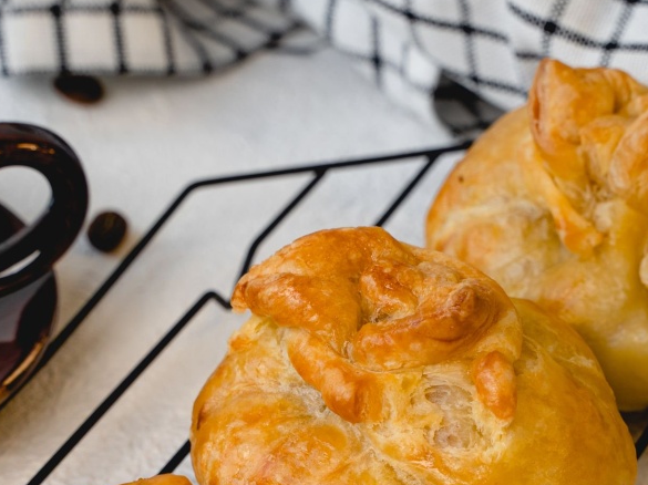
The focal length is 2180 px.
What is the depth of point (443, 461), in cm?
42.2
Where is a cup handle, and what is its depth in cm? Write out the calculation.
Position in the image: (37, 234)
Opposite edges: (6, 293), (29, 124)
Size in pixels = √((29 - 6)² + (293 - 124)²) = 171 px
True size ≈ 3.7 cm
Depth = focal length × true size / size in pixels = 2180 × 3.7 / 171 = 47.2 cm
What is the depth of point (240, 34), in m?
0.607
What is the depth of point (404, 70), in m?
0.582
